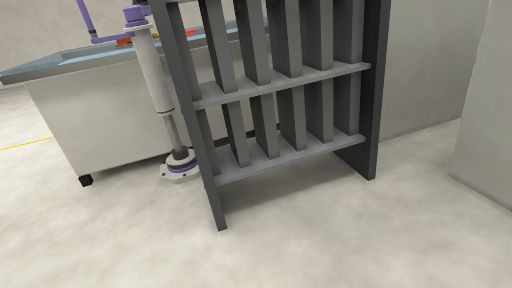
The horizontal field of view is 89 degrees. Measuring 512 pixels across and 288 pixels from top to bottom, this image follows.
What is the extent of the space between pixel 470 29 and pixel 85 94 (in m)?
2.515

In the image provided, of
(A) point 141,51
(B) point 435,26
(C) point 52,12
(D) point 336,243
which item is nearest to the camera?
(D) point 336,243

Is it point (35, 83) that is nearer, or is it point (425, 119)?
point (35, 83)

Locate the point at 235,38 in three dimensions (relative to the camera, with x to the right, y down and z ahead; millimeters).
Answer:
(-137, -703, 1742)

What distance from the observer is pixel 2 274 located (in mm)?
1317

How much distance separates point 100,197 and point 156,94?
0.824 meters

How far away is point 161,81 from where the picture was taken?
5.233 ft

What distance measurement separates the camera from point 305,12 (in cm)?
125.0

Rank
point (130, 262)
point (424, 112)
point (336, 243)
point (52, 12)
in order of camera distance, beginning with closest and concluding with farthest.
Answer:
point (336, 243)
point (130, 262)
point (424, 112)
point (52, 12)

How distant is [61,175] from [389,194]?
2425 millimetres

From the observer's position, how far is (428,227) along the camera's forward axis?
1.191 metres

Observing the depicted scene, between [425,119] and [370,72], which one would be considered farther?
[425,119]

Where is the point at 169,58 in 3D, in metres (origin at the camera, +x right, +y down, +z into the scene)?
(-0.311, -0.307, 0.939)

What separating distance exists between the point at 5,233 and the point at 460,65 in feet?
10.256

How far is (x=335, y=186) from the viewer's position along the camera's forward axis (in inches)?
60.19

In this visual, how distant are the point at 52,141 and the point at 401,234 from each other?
11.002ft

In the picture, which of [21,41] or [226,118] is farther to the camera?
[21,41]

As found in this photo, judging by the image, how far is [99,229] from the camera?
4.932ft

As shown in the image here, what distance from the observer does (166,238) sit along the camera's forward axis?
136.7 cm

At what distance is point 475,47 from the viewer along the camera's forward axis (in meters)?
1.757

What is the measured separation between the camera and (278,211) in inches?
55.87

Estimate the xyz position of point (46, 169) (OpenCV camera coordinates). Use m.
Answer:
(-1.824, 0.222, 2.276)

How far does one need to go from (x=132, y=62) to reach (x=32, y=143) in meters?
2.119
